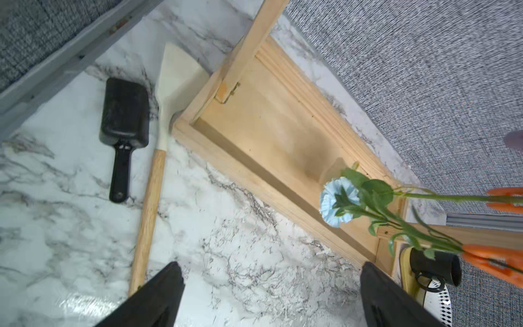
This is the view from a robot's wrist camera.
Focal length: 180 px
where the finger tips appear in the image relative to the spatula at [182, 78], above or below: below
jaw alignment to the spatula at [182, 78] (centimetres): 12 left / 8 up
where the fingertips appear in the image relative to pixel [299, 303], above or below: above
